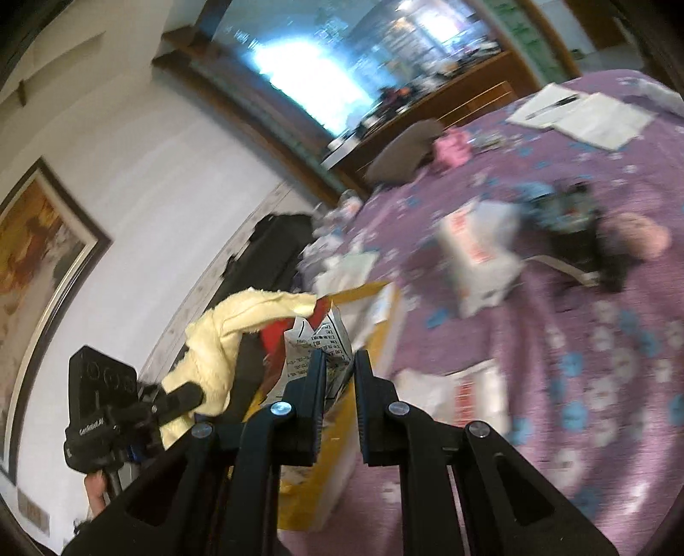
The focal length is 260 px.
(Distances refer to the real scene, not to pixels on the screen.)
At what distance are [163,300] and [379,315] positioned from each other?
1367 mm

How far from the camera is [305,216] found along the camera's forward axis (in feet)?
5.13

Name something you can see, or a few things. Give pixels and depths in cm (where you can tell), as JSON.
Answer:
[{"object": "purple tablecloth", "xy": [599, 385]}, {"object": "printed white packet", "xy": [321, 342], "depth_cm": 12.9}]

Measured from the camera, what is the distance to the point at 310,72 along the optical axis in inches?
48.60

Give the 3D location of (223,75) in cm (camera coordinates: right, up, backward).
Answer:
(-71.2, 132.1, -110.9)

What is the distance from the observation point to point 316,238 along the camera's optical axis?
139.7 cm

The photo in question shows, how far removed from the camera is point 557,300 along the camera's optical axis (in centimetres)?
16.1

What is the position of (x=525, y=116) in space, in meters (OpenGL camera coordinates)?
(0.382, 0.354, -0.351)

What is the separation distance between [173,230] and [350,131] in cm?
113.3

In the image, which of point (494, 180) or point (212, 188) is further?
point (212, 188)

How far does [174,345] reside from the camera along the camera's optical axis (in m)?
1.18

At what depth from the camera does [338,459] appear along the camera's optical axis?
0.19m

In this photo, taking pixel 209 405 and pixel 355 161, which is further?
pixel 355 161

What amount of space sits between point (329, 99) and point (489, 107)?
100.2cm

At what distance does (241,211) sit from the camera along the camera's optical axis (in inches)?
61.40

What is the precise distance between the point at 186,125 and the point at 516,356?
2078 millimetres

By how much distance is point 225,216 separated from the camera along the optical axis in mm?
1490
